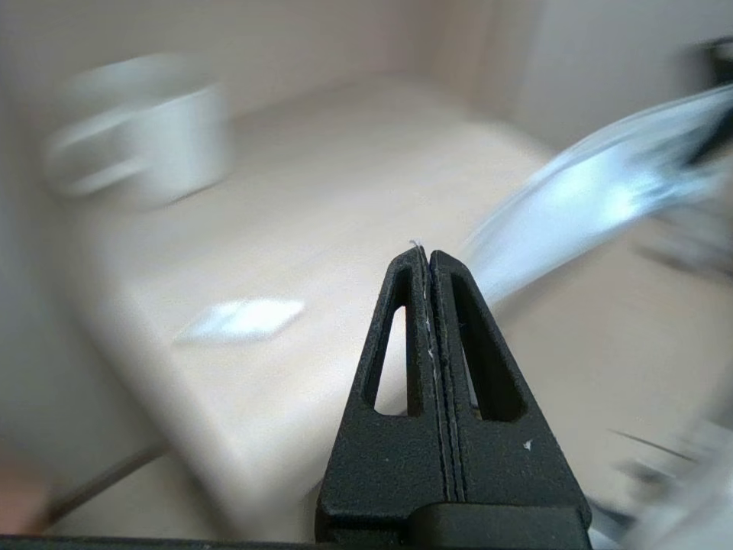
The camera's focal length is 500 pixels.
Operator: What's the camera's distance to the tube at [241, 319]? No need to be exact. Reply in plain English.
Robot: 373 millimetres from the camera.
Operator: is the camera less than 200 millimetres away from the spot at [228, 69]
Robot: No
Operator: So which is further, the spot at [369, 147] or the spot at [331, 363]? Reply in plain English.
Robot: Probably the spot at [369, 147].
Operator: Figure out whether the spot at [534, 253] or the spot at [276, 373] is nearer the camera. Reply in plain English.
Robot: The spot at [534, 253] is nearer.
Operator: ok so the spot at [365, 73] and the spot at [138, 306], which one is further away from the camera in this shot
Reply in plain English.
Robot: The spot at [365, 73], it's more distant.
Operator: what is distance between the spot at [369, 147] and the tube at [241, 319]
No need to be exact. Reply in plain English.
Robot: 247 millimetres
